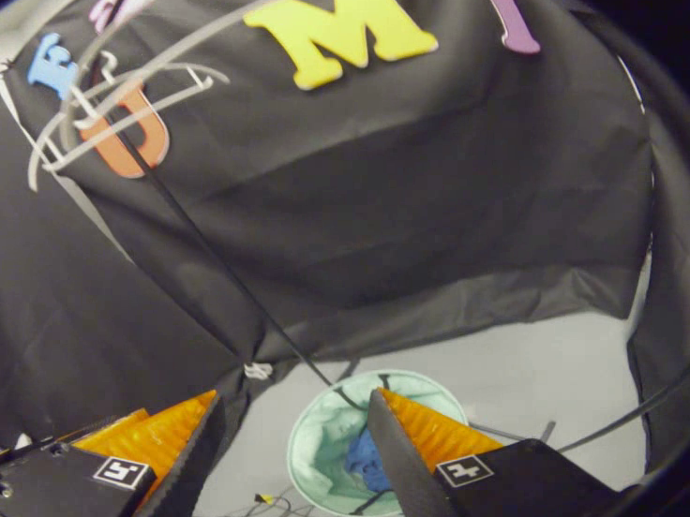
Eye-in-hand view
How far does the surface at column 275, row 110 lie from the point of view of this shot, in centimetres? 33.5 centimetres
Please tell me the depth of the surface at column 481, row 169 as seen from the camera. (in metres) 0.408 metres
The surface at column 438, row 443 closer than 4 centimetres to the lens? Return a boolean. False
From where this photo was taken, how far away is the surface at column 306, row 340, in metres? 0.670 metres
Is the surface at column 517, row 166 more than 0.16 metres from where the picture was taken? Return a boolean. True
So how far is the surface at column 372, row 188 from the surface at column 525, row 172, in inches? 10.3 inches
